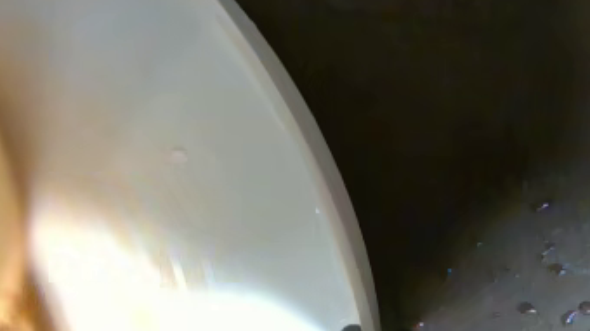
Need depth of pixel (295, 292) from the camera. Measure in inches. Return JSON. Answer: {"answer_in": 4.1}
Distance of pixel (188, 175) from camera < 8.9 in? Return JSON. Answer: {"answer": true}
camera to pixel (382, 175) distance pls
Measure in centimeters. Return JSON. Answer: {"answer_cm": 9.3}
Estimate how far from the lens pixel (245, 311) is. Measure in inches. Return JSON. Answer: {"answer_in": 4.3}
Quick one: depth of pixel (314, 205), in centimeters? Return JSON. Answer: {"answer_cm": 9.7}
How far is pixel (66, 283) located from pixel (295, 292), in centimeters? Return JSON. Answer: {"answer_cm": 5.5}
